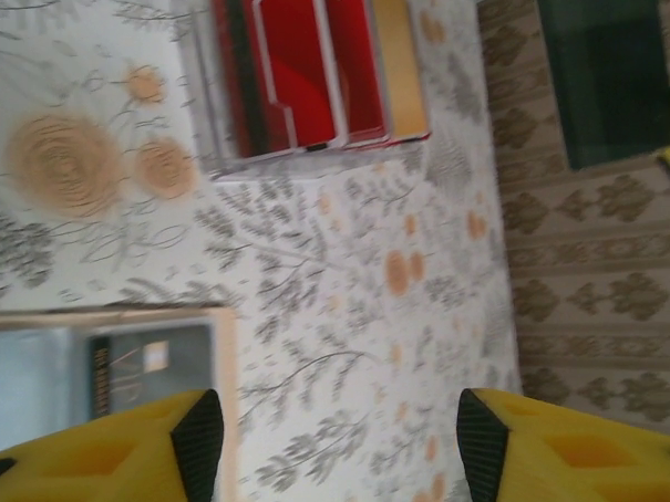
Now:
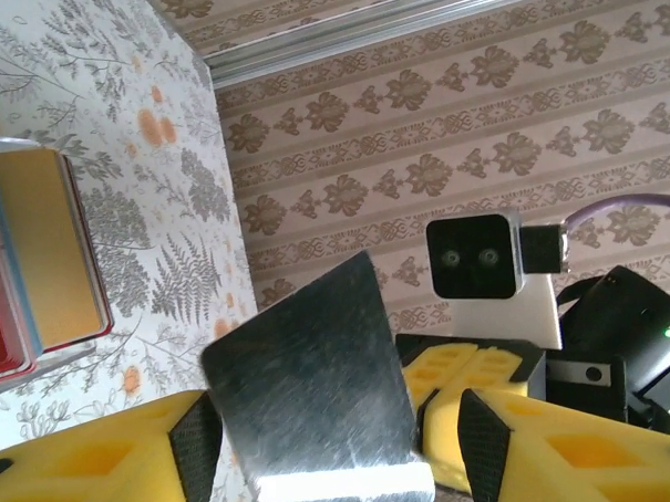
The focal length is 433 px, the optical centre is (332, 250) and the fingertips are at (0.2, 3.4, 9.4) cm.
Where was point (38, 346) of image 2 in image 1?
[392, 127]
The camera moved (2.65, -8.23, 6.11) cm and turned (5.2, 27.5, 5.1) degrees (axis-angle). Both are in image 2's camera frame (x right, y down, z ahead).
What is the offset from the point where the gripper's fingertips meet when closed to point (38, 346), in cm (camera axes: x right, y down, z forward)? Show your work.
Match in image 1: (392, 127)
Lens distortion: small
With the camera's turn undone = (392, 127) rotated by (-5.2, -27.5, -5.1) degrees = (169, 168)
Parallax in y = 168 - 346 = -178 px
Pixels from centre = 168 - 250 = -82 px
Depth = (focal length * move down - pixels from centre * move ahead) / parallax = (433 * (-8.23) - (-82) * 6.11) / (-178) = (-3563.59 - (-501.02)) / (-178) = -3062.57 / (-178) = 17.2 cm
Right of the camera ≈ -11.9 cm
Down from the camera ≈ 3.9 cm
From the fingertips = (right, down, depth) - fingertips = (-11.9, 3.9, 17.2) - (0.2, 3.4, 9.4) = (-12.1, 0.5, 7.8) cm
Between the fingers? no
